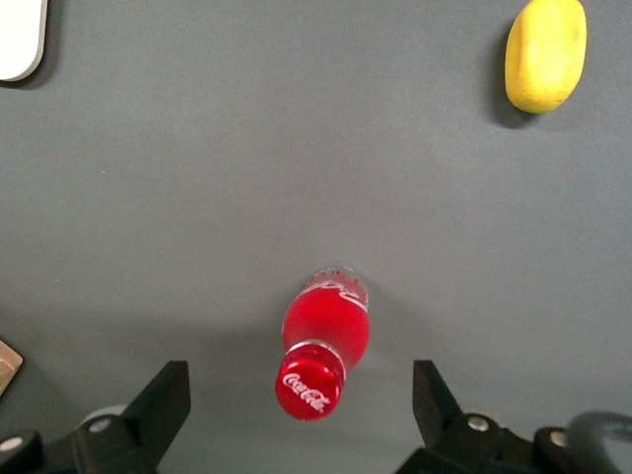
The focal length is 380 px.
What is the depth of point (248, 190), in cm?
33.4
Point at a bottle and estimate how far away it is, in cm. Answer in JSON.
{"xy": [326, 331], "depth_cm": 18.1}
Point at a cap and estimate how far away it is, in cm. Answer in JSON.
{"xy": [310, 379], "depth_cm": 14.6}
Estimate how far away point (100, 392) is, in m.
0.36
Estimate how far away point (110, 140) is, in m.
0.34
